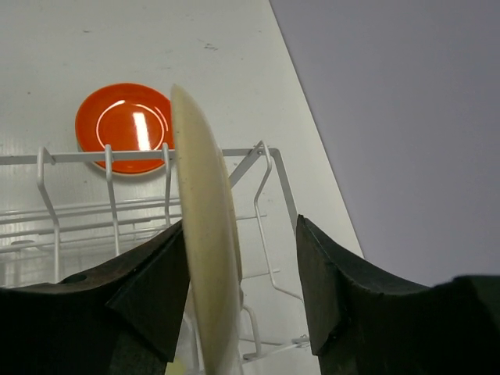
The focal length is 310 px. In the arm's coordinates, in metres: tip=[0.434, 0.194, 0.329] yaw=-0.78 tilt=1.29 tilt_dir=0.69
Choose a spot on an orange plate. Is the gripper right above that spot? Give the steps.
Orange plate: at (126, 116)
Spot straight below the gripper: (178, 283)
Offset right in the picture ~ -0.107 m
Offset up in the picture ~ 0.245 m
Picture right, in the arm's axes = (cos(yaw), sin(yaw)) = (cos(-0.78), sin(-0.78)) = (0.711, -0.703)
Picture up, in the arm's axes = (-sin(yaw), cos(yaw)) = (0.703, 0.711)
Move = offset right * picture right + offset up * picture up = -0.107 * (0.711, -0.703) + 0.245 * (0.703, 0.711) = (0.096, 0.249) m
New position = tip + move = (0.434, 0.194) + (0.096, 0.249) = (0.530, 0.443) m
Distance to move = sqrt(0.096**2 + 0.249**2) = 0.267 m
Lined up (within 0.02 m)? 0.267 >= 0.02, so no
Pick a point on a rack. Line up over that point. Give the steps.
Rack: at (35, 251)
Spot straight below the gripper: (178, 283)
Offset right in the picture ~ -0.181 m
Offset up in the picture ~ 0.031 m
Picture right, in the arm's axes = (cos(yaw), sin(yaw)) = (cos(-0.78), sin(-0.78)) = (0.711, -0.703)
Picture up, in the arm's axes = (-sin(yaw), cos(yaw)) = (0.703, 0.711)
Move = offset right * picture right + offset up * picture up = -0.181 * (0.711, -0.703) + 0.031 * (0.703, 0.711) = (-0.107, 0.149) m
New position = tip + move = (0.434, 0.194) + (-0.107, 0.149) = (0.327, 0.343) m
Distance to move = sqrt((-0.107)**2 + 0.149**2) = 0.183 m
Lined up before the move (within 0.02 m)? 0.183 >= 0.02, so no
